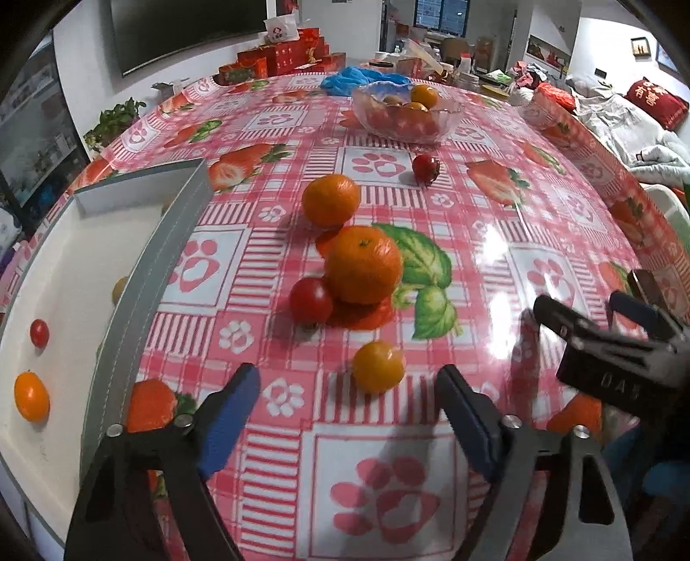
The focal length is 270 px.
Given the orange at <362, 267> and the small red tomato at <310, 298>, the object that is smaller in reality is the small red tomato.
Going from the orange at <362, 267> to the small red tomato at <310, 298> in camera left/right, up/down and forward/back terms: 2.4 cm to the left, 1.4 cm down and 0.2 cm forward.
